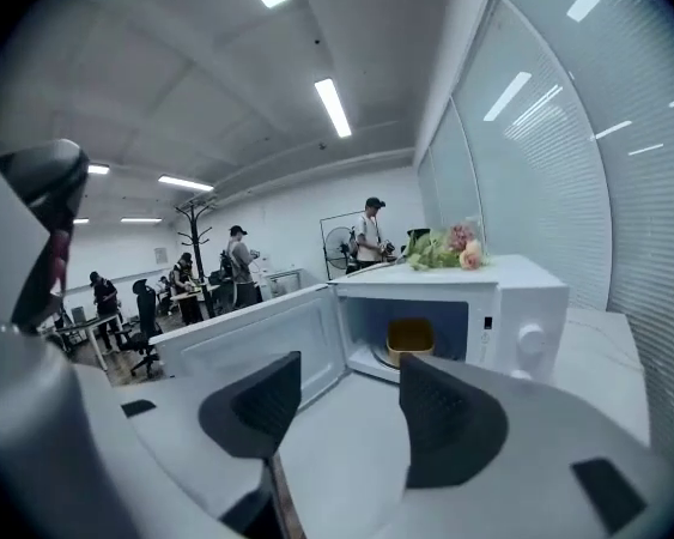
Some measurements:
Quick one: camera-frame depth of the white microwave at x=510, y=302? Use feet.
0.7
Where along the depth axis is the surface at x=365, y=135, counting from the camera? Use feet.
12.1
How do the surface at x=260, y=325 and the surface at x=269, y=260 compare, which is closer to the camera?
surface at x=260, y=325
